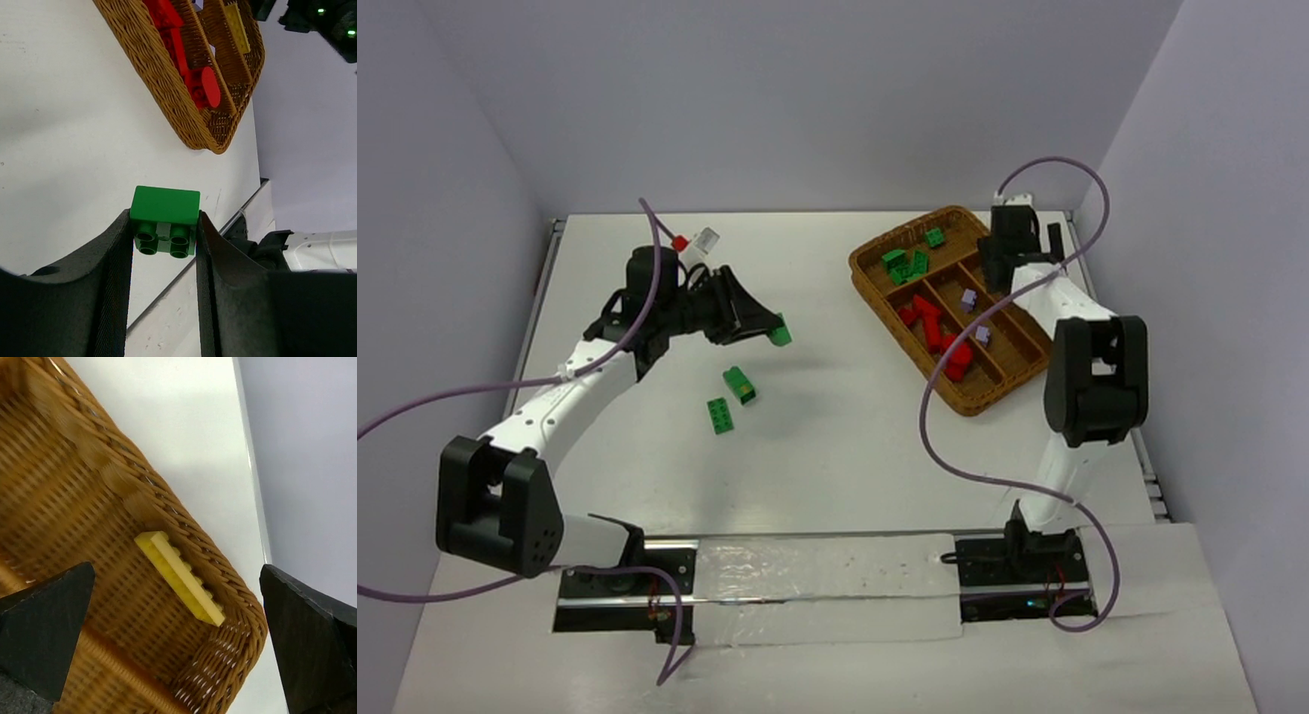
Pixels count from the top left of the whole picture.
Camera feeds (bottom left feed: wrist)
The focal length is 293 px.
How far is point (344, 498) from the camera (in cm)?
25.6
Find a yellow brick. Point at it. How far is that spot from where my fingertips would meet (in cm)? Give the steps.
Where the fingertips would meet: at (175, 570), depth ≈ 14.9 cm
Yellow brick: at (180, 577), depth ≈ 22.6 cm
Forward = object depth − fingertip depth = 22.6 − 14.9 = 7.7 cm
Right of the fingertips ≈ 0.1 cm
Down from the fingertips ≈ 1.5 cm
Total distance = √(forward² + right² + down²) = √(7.7² + 0.1² + 1.5²) = 7.8 cm
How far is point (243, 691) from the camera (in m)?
0.316
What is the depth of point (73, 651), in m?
0.127
